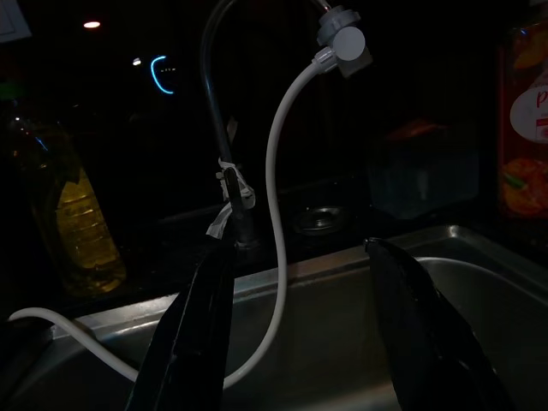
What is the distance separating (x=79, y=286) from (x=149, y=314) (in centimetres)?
10.8

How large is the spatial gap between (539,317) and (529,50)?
248mm

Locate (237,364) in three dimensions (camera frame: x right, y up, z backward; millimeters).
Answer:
(-42, -198, -410)

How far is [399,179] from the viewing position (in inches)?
16.92

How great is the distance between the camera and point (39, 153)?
0.383 m

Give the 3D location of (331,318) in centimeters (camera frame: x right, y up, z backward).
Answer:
(7.1, -14.5, -41.4)

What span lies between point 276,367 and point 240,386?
0.048 meters

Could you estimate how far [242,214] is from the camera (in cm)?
39.0

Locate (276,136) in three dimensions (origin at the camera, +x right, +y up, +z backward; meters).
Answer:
(0.003, 0.062, -0.345)

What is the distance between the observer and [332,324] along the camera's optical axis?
41.5cm

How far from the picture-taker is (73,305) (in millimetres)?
416

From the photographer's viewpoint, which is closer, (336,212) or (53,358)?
(53,358)

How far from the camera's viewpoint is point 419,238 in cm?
42.8

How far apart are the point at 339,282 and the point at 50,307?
1.152ft

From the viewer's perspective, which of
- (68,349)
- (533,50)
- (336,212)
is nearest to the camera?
(533,50)

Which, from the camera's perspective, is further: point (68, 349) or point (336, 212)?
point (336, 212)

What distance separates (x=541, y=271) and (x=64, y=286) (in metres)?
0.532

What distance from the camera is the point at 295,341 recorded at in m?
0.410

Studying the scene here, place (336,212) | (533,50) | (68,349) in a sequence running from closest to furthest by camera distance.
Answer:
(533,50) < (68,349) < (336,212)

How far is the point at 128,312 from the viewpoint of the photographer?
1.324ft

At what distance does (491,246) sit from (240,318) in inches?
11.53

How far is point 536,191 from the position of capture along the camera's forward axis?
0.357 m

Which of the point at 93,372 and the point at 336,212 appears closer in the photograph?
the point at 93,372
